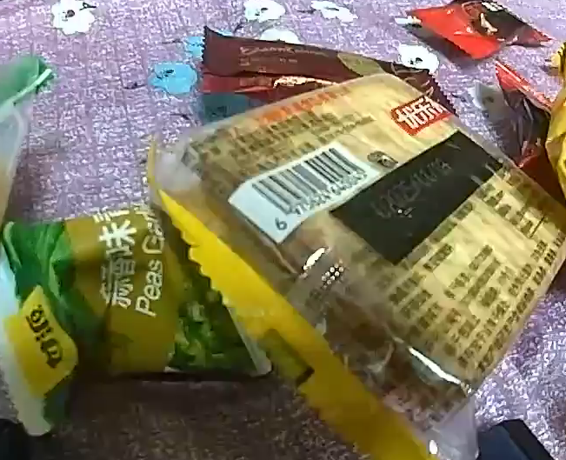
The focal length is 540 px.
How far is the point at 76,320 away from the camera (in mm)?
95

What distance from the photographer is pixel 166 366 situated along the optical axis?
0.336 ft

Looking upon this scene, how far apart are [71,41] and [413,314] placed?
18.0cm

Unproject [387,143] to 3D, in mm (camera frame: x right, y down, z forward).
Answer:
(23, -19, 114)

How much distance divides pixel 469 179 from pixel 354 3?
140 millimetres

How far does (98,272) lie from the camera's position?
0.311 feet

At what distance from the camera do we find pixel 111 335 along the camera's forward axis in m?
0.098

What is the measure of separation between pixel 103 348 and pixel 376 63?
129 millimetres

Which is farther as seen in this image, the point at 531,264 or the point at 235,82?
the point at 235,82

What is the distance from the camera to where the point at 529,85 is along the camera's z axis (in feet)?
0.607

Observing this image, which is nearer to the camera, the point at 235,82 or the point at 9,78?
the point at 9,78

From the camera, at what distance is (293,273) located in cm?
8.3

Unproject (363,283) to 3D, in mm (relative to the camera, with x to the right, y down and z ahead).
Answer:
(13, 8, 84)

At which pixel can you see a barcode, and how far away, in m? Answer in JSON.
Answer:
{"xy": [304, 191], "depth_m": 0.094}

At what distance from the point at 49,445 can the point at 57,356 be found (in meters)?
0.024

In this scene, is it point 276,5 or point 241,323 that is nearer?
point 241,323

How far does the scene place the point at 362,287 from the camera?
0.273 feet

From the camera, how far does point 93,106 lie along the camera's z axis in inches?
6.72
